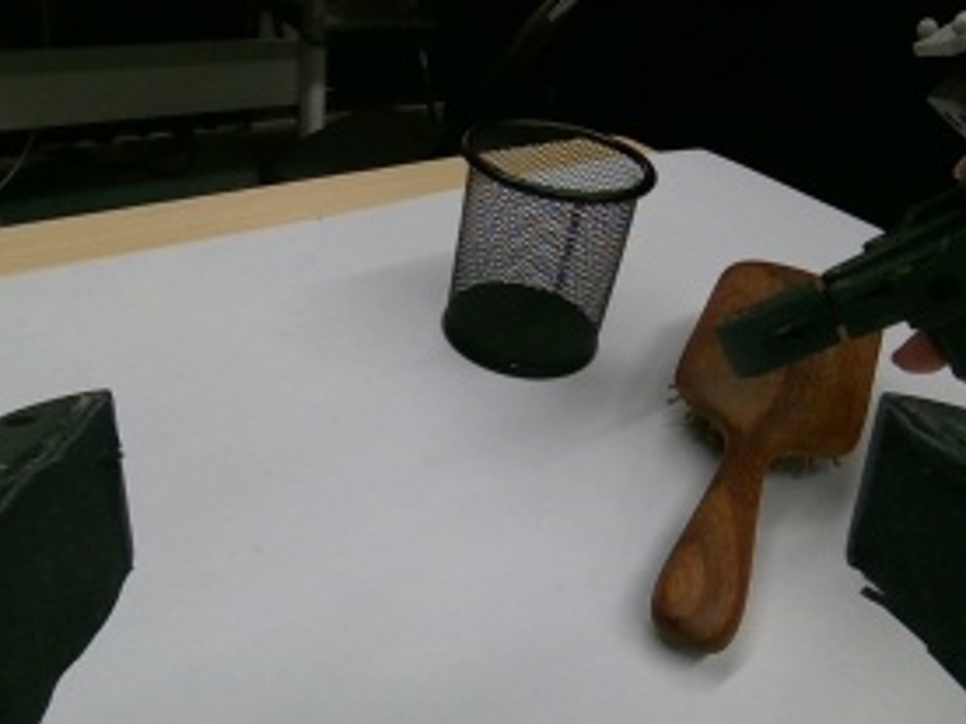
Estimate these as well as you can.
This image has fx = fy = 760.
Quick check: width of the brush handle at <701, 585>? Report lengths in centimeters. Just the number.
2.5
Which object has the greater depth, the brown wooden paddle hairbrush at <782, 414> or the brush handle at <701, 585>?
brown wooden paddle hairbrush
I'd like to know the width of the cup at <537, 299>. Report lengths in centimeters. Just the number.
7.4
